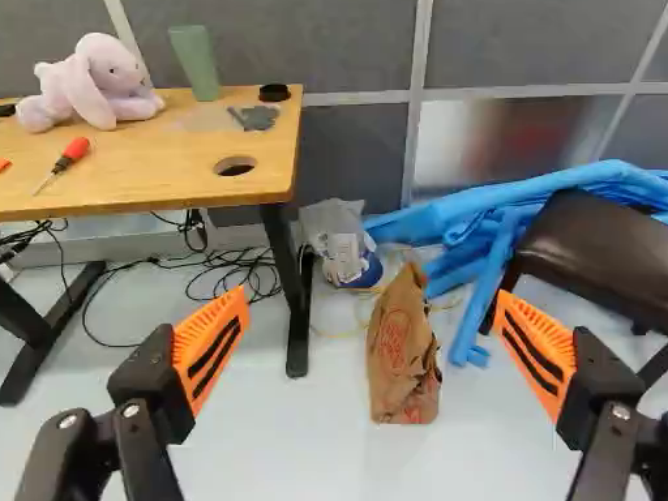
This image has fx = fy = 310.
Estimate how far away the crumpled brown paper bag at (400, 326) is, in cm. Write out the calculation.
True size ~ 41.9 cm
Opposite edges: (396, 274), (408, 423)
Size in the image = sqrt((408 - 396)**2 + (423 - 274)**2) = 149 px
Distance = focal length * true size / size in the image = 310 * 41.9 / 149 = 87.2 cm
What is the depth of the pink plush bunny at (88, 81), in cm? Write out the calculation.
True size ~ 18.7 cm
Opposite edges: (87, 34), (90, 124)
Size in the image = sqrt((90 - 87)**2 + (124 - 34)**2) = 90 px
Distance = focal length * true size / size in the image = 310 * 18.7 / 90 = 64.4 cm
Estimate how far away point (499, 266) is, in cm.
110.2
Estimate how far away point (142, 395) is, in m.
0.109
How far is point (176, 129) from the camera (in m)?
0.709
